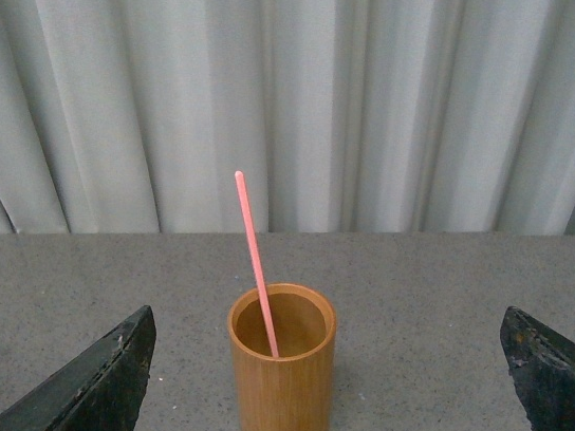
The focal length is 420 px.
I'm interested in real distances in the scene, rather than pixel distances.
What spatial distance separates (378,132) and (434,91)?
9.3cm

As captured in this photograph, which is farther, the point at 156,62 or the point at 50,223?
the point at 50,223

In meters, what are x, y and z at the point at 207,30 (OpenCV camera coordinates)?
(-0.094, -0.219, 0.499)

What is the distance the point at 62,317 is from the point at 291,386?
0.338 m

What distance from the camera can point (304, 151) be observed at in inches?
23.92

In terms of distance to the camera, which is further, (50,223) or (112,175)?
(50,223)

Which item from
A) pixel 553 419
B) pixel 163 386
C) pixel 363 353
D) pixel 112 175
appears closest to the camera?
pixel 553 419

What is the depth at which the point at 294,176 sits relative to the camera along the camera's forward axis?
0.639m

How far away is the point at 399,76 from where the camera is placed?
1.857 ft

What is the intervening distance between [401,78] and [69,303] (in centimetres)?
51.6

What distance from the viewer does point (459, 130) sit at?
2.034 ft

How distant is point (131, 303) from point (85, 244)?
170 millimetres

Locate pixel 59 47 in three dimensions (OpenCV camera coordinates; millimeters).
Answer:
(-272, -201, 501)

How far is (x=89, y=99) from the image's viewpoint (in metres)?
0.537

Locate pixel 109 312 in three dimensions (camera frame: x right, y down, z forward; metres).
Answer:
(-0.214, 0.116, 0.501)

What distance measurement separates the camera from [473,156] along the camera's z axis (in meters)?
0.620

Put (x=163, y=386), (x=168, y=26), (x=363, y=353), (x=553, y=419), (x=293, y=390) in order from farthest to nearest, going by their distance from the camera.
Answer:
(x=168, y=26) > (x=363, y=353) > (x=163, y=386) > (x=293, y=390) > (x=553, y=419)

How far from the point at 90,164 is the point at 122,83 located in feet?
0.404

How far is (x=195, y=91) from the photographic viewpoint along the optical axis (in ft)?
1.792

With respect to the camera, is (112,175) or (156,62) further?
(112,175)

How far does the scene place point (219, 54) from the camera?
517 millimetres

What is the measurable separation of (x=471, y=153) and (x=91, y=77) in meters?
0.531

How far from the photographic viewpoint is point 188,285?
542 mm
